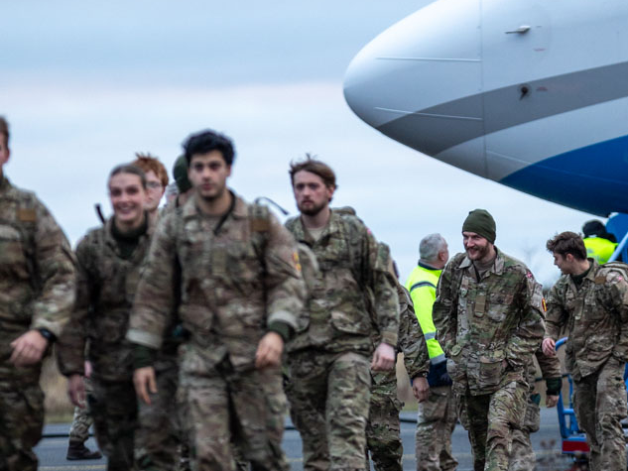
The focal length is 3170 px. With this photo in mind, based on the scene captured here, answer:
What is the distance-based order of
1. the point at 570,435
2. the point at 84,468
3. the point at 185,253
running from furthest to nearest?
the point at 84,468
the point at 570,435
the point at 185,253

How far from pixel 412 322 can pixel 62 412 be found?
1042 inches

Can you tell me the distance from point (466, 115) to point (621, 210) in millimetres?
2751

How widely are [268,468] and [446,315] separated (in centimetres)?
628

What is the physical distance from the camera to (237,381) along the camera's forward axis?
13648 millimetres

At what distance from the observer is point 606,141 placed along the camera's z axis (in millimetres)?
30276

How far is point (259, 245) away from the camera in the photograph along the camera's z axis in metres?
13.8

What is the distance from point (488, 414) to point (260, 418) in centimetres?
594

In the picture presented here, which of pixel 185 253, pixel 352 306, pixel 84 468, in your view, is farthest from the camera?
pixel 84 468

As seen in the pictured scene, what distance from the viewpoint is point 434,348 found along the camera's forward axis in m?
26.0

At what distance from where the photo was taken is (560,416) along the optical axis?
24.8 metres

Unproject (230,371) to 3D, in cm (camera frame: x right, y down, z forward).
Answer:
(-36, 58, 1363)

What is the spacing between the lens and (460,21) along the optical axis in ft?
99.6

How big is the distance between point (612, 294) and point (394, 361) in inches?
158

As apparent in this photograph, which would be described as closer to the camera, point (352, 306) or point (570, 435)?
point (352, 306)

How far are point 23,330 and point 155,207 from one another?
316 cm

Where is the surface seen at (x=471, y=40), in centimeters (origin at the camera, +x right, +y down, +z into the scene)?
(150, -186, 3010)

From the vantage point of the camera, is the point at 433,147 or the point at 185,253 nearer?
the point at 185,253

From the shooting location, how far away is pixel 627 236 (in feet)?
87.3

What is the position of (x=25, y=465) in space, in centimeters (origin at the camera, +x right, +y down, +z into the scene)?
(-128, 102, 1410)

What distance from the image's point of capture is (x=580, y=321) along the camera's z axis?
811 inches

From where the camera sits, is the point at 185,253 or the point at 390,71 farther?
the point at 390,71

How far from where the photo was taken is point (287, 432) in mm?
39966
